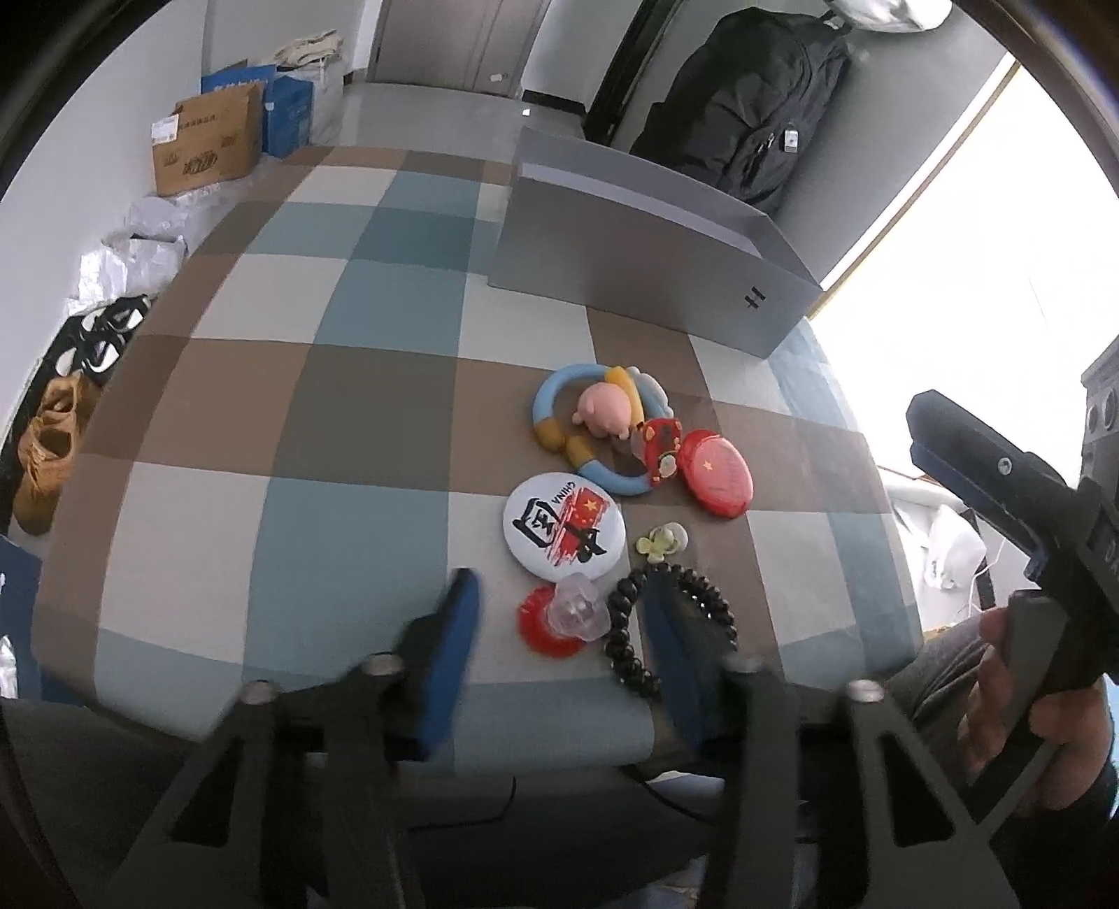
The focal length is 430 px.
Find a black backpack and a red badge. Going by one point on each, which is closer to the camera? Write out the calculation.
Black backpack: at (708, 124), depth ≈ 36.1 cm
Red badge: at (717, 475), depth ≈ 17.5 cm
Comparison: 17.5 < 36.1
Closer: red badge
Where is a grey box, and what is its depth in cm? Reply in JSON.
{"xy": [603, 228], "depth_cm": 17.2}
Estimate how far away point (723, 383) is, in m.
0.220
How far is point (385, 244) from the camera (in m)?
0.192
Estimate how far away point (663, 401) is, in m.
0.175
